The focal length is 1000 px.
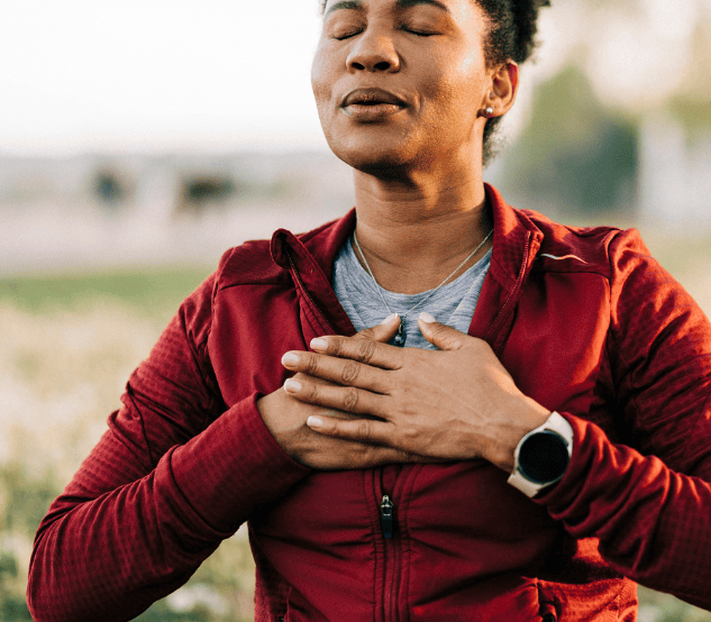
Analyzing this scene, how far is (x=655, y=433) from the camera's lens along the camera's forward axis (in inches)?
73.3

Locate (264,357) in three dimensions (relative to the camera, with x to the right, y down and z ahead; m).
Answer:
(-0.17, 0.09, 1.93)

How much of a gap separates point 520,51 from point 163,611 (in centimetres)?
267

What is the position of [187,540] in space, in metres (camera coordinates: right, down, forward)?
(-0.30, 0.41, 1.86)

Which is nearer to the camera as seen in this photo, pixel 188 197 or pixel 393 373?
pixel 393 373

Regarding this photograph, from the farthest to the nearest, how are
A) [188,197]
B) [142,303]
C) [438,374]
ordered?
1. [188,197]
2. [142,303]
3. [438,374]

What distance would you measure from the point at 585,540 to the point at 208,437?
73 cm

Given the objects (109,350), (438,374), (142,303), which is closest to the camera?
(438,374)

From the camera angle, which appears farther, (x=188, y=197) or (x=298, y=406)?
(x=188, y=197)

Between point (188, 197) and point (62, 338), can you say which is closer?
point (62, 338)

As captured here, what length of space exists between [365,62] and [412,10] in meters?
0.16

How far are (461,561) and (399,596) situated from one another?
121mm

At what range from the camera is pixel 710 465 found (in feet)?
5.87

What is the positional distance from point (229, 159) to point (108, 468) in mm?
25912

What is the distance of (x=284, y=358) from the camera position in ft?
5.94

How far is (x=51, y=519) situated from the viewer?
6.56 ft

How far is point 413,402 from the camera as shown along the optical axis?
176cm

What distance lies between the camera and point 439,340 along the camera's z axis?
1822mm

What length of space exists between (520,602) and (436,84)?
0.99 metres

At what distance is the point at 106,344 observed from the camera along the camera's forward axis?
798cm

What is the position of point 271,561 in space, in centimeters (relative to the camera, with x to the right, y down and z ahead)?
(-16, 47, 196)

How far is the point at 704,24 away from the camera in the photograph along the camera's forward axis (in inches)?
621

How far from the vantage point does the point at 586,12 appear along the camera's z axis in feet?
49.0
